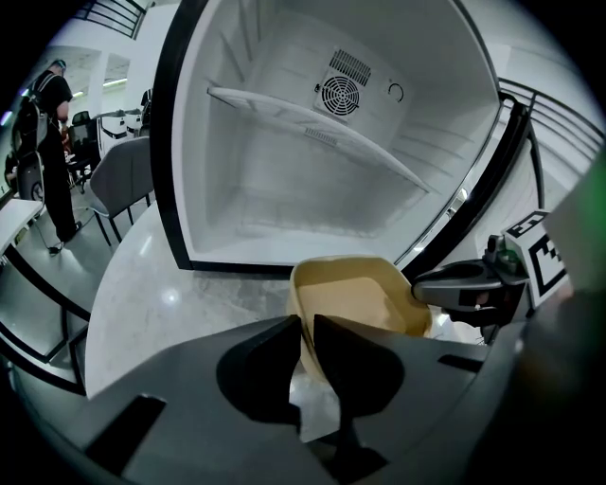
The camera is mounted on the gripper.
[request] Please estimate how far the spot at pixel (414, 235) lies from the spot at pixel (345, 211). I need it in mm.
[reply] approx 193 mm
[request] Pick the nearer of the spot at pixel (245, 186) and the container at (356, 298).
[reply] the container at (356, 298)
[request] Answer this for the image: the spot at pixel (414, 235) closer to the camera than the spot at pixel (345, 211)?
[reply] Yes.
